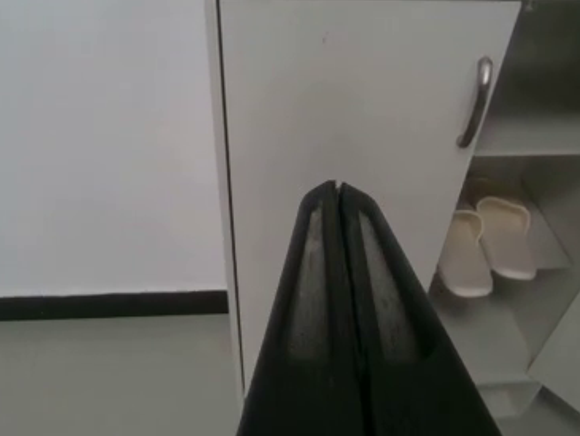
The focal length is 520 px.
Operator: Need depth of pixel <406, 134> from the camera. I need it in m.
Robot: 0.52 metres
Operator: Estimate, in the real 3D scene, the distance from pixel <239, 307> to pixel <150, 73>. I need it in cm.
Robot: 37 centimetres
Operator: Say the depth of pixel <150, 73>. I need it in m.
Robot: 0.78 metres
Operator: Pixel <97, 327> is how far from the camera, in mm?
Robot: 1141 millimetres
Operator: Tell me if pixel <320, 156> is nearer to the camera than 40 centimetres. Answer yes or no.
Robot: no
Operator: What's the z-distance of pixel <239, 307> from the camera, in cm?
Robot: 68 centimetres
